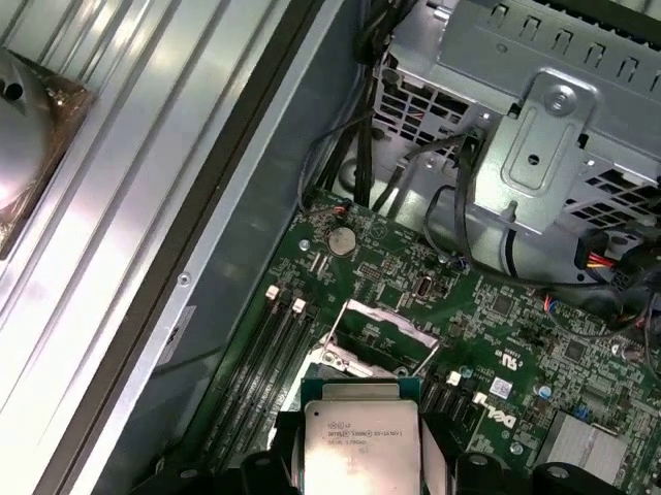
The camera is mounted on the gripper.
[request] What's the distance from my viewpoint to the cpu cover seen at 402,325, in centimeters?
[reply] approximately 29 cm
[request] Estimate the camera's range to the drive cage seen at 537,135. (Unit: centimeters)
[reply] approximately 22 cm
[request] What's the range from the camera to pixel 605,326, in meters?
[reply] approximately 0.29 m
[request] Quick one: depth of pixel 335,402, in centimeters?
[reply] approximately 14 cm
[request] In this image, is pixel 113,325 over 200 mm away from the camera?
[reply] yes
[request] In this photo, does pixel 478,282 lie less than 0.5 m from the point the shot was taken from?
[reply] yes
